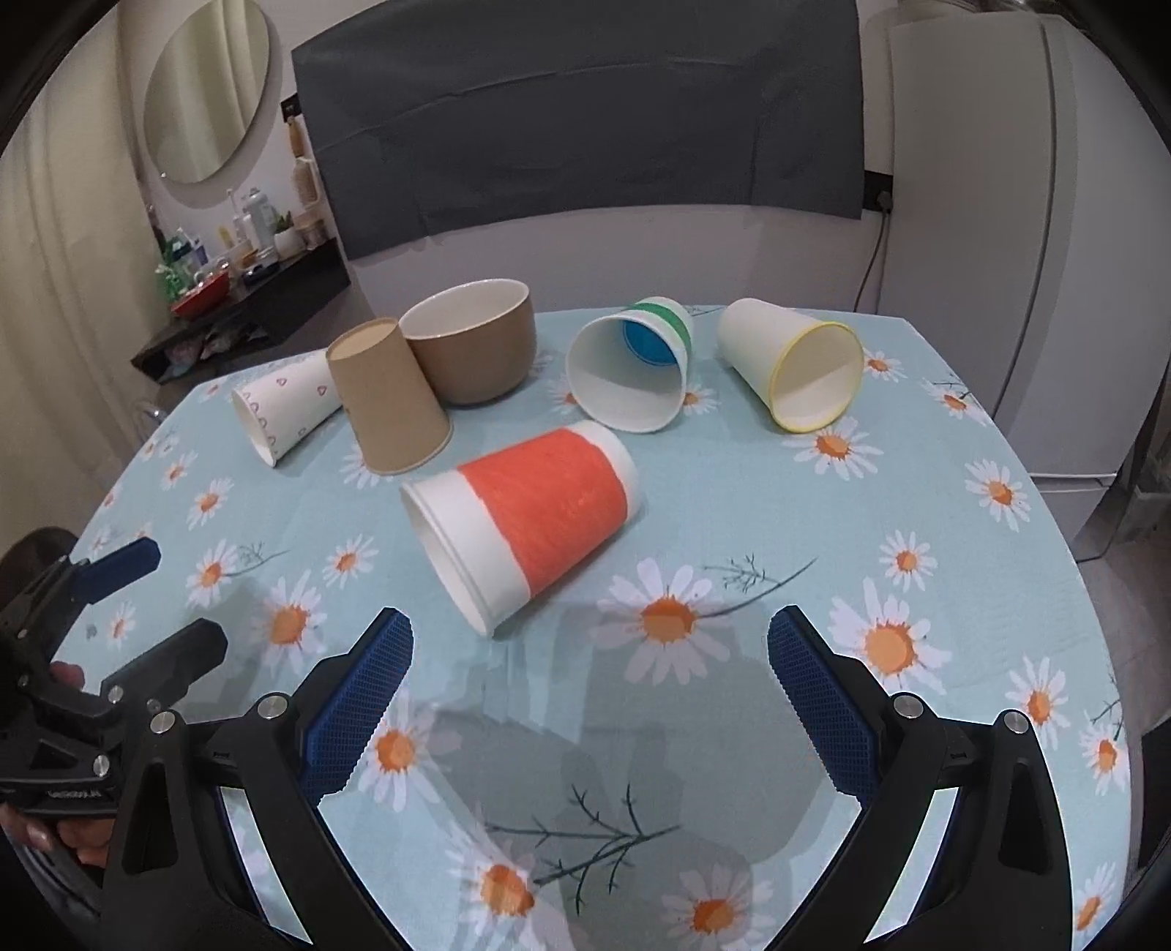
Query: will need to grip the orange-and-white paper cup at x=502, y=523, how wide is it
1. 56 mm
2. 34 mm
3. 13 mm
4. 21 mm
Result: 1.
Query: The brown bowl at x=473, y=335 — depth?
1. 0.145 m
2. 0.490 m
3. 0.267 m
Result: 3.
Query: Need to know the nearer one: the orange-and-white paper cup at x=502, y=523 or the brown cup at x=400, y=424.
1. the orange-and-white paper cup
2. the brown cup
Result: 1.
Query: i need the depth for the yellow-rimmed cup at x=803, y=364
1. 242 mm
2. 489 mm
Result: 1.
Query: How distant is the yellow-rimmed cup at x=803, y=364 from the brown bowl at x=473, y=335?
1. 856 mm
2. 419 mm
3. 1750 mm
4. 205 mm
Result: 4.
